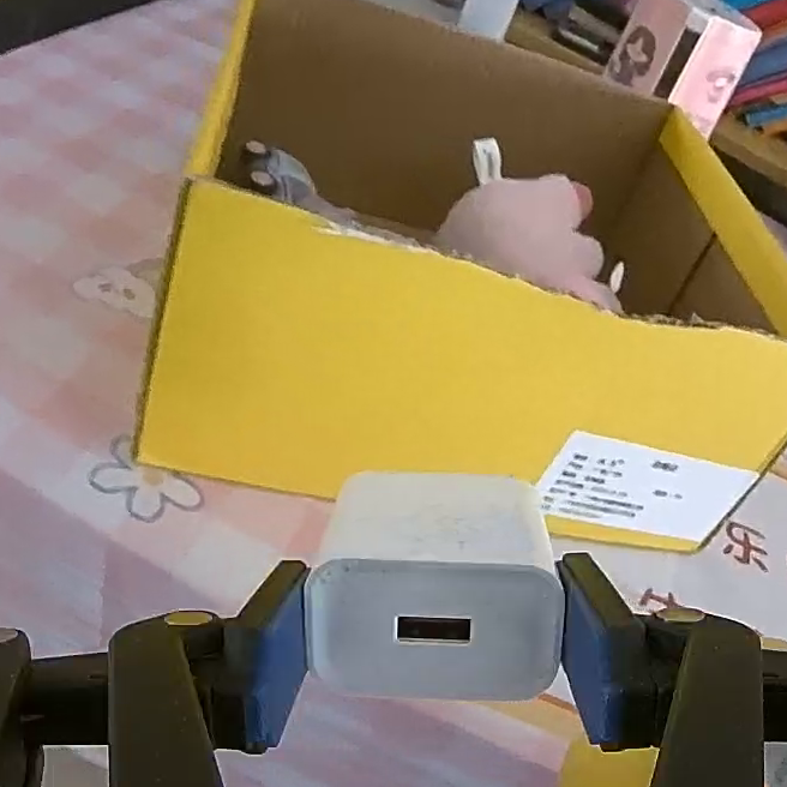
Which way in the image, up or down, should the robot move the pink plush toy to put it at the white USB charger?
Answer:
down
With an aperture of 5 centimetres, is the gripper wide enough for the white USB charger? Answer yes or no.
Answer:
Yes.
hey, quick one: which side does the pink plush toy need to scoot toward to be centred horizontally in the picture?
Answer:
left
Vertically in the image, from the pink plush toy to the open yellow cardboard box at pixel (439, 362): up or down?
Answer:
down
